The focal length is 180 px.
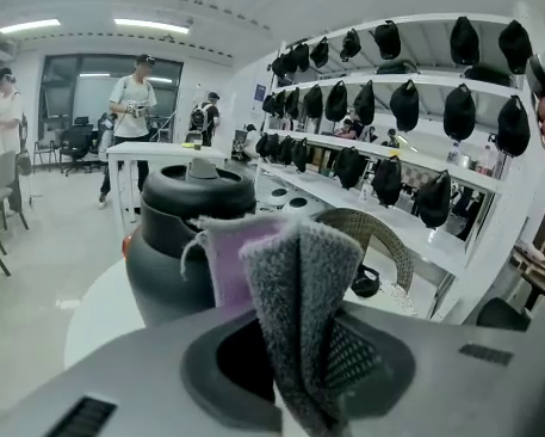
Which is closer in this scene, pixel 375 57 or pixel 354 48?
pixel 354 48

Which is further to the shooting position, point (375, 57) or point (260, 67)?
point (260, 67)

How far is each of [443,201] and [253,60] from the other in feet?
14.85

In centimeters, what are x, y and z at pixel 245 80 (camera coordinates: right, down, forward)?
(-79.1, -360.5, 396.8)

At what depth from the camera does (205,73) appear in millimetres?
3500

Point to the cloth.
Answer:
(304, 299)

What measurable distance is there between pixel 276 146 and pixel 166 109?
3.97 meters

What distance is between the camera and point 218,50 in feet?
10.54

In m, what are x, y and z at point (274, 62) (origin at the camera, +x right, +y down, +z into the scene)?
(-0.008, -1.511, 1.393)

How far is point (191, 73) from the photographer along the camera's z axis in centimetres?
336.5

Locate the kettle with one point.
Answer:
(173, 251)

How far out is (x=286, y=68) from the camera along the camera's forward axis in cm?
133.2

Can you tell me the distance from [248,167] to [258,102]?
6.987 ft

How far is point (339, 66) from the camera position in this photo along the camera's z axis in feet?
4.74

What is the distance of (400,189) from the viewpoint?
0.78 metres

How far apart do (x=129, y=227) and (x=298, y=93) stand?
1954 millimetres

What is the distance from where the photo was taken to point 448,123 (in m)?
0.51

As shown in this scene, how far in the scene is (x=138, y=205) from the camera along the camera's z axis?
6.193ft

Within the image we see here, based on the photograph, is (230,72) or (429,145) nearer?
(230,72)
